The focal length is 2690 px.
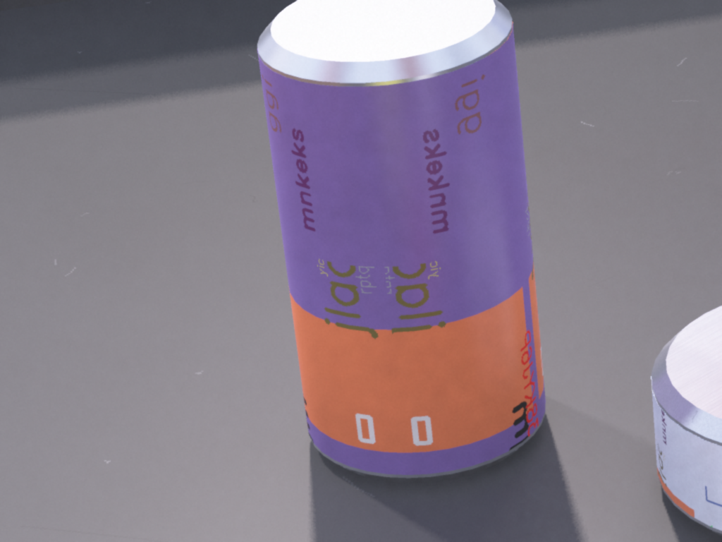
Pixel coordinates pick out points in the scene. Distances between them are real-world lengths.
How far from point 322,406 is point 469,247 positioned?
0.214 ft

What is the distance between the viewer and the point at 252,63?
0.999m

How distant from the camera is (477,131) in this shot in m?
0.677

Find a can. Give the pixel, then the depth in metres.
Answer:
(405, 231), 0.681 metres

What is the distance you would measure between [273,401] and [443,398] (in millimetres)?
79

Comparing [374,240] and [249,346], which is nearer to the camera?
[374,240]

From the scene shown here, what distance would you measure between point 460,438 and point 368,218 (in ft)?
0.226

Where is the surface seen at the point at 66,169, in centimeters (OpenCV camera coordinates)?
(-10.2, -3.5, 93.0)

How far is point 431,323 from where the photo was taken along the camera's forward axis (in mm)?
693

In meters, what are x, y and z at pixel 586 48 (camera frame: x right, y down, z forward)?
(0.082, -0.081, 0.978)

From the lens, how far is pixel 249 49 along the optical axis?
1012 millimetres

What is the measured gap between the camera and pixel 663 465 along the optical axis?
69.0 cm

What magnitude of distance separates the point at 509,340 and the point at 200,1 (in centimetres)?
39.1

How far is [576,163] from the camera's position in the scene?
89.0 cm

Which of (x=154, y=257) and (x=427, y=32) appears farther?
(x=154, y=257)

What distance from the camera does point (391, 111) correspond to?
0.666m

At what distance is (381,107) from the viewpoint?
66.6cm

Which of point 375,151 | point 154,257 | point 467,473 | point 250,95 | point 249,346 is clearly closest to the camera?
point 375,151
